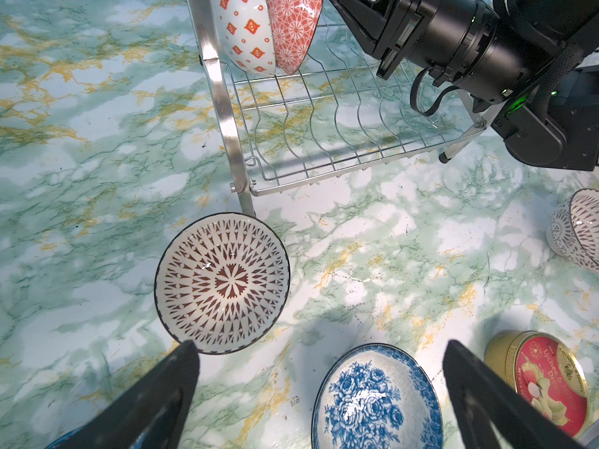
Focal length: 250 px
Query: Tell me: pixel (545, 400) or pixel (34, 72), which is nearer the camera?
Result: pixel (545, 400)
Query: Which is farther out, pixel (178, 354) or pixel (271, 57)?
Result: pixel (271, 57)
Query: Which is nearer to the camera, would you say: pixel (145, 341) or pixel (131, 135)?
Result: pixel (145, 341)
Query: Let me know the depth of pixel (141, 159).
Result: approx. 31.4 cm
Query: Judging from the image, how far is pixel (271, 57) from pixel (141, 159)?
Result: approx. 19.3 cm
